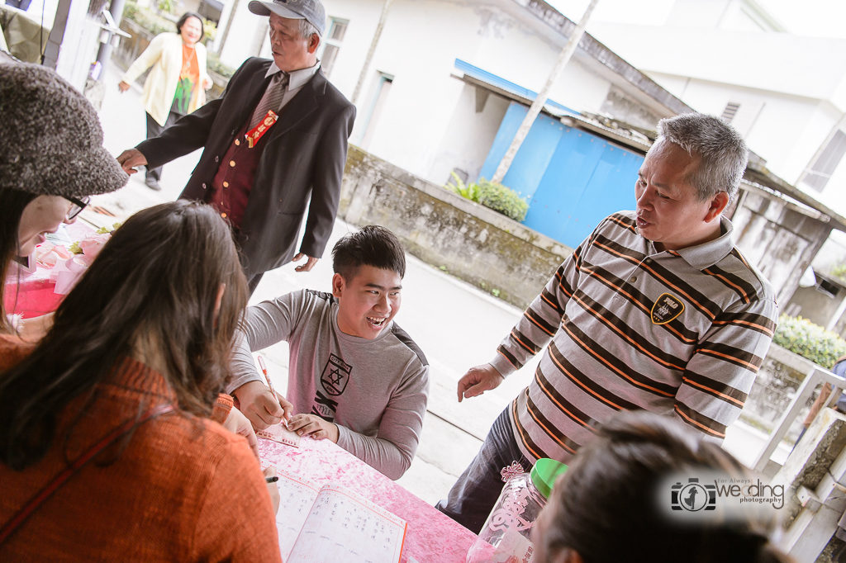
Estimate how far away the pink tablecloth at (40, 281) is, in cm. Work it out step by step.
Endpoints: (78, 219), (31, 317)
Physical size ≈ 34.6 cm
Size in the image = √((78 - 31)² + (317 - 219)²) = 109 px
Focal length ≈ 510 px
Depth = focal length · physical size / size in the image = 510 · 34.6 / 109 = 161.9 cm
